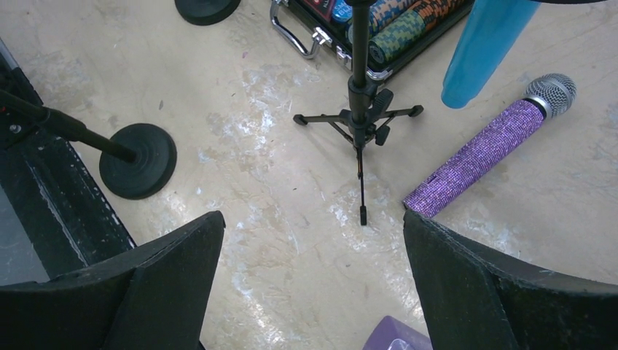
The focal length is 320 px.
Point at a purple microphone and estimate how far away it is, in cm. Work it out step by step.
Pixel: (550, 92)
Edges: (408, 208), (570, 79)
Span in the image = √((570 − 408)² + (208 − 79)²) = 207 px
Real span ≈ 23.6 cm
Distance = focal length × real span ÷ span in the image = 320 × 23.6 ÷ 207 = 36.5 cm
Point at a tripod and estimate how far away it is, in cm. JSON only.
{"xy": [369, 103], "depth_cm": 26.8}
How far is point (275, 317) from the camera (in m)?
0.371
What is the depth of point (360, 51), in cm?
20.7
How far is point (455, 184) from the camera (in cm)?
34.8
